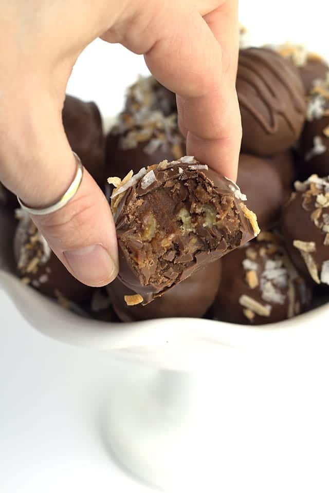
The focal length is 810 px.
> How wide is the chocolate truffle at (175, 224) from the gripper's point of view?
about 0.036 m
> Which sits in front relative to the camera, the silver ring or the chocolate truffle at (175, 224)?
the silver ring
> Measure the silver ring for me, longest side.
about 0.018 m
